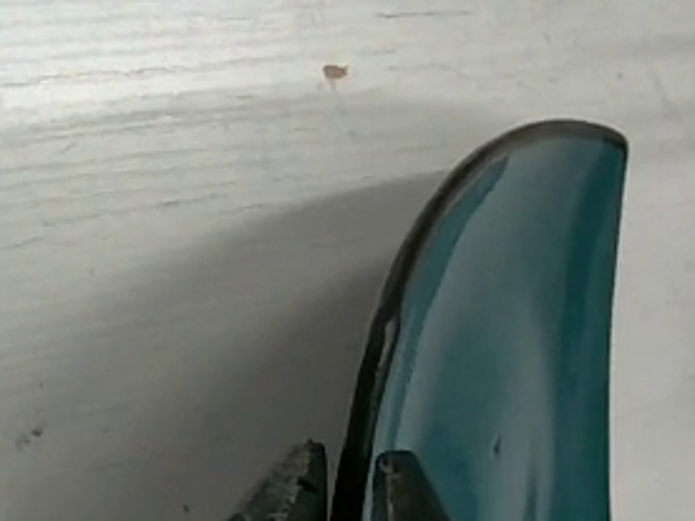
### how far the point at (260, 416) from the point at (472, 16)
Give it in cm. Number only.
13.0

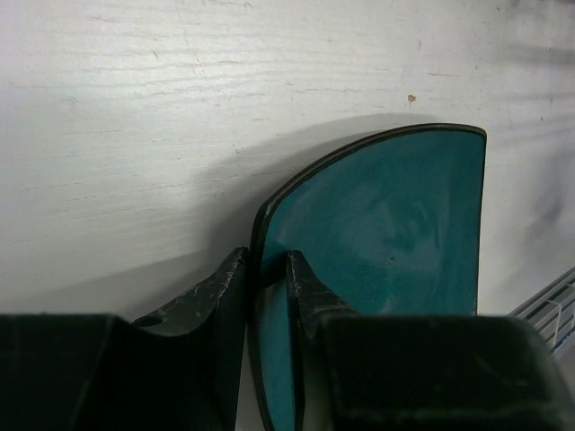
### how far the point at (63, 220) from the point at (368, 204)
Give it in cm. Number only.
13.0

